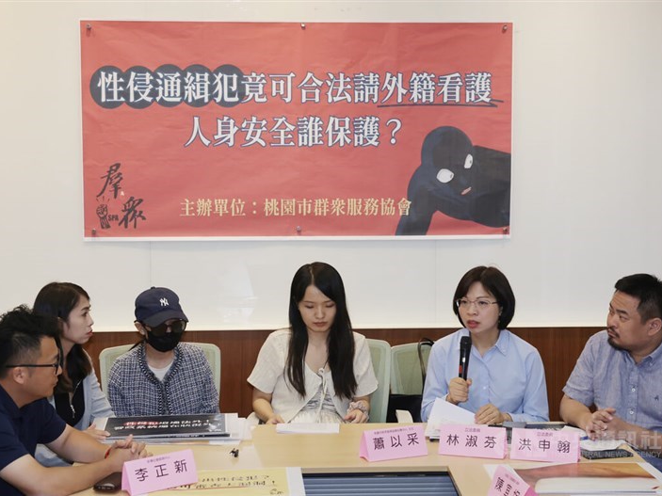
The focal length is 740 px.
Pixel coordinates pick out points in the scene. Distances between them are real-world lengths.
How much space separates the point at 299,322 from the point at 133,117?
168 centimetres

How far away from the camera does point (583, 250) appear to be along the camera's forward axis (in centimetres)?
438

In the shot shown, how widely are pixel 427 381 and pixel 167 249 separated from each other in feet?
6.00

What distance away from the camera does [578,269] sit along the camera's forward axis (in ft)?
14.4

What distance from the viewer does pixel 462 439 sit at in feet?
8.15

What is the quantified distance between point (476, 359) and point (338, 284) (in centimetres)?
66

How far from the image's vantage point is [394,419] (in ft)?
11.2

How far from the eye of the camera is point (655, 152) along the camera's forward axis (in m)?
4.34

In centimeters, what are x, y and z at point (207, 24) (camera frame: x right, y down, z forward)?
(-69, -124, 412)

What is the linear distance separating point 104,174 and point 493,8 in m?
2.40

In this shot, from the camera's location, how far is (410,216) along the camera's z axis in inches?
168

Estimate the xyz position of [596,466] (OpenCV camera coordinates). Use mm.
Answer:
(841, 692, 2349)

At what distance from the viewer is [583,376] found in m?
3.04

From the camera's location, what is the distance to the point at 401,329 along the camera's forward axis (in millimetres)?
4266

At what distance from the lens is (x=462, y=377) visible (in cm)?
296

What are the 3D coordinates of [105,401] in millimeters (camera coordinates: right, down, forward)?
(-938, 640, 3086)

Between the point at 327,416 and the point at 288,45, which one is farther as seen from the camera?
the point at 288,45

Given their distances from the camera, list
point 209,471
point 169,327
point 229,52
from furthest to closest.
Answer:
point 229,52 → point 169,327 → point 209,471

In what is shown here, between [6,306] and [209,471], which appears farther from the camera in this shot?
[6,306]

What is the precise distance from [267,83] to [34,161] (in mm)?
1382

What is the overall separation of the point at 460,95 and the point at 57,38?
7.48ft

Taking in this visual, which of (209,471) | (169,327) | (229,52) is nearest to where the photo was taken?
(209,471)
